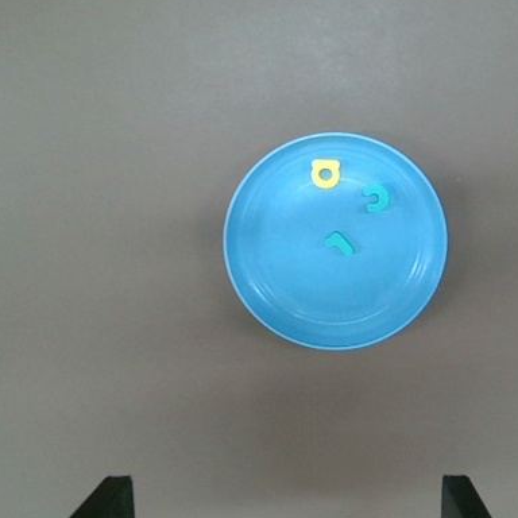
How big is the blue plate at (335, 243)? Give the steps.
True size ≈ 19.6 cm
Edge pixels: (224, 240), (445, 240)
Size in pixels = 445 − 224 = 221 px
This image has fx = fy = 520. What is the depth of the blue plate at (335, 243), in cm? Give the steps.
Depth = focal length × true size / size in pixels = 520 × 19.6 / 221 = 46.1 cm
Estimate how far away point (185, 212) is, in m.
0.478
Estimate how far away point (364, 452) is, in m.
0.551
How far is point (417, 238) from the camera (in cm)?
47.2
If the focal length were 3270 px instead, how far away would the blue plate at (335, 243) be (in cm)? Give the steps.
Depth = focal length × true size / size in pixels = 3270 × 19.6 / 221 = 290.0 cm
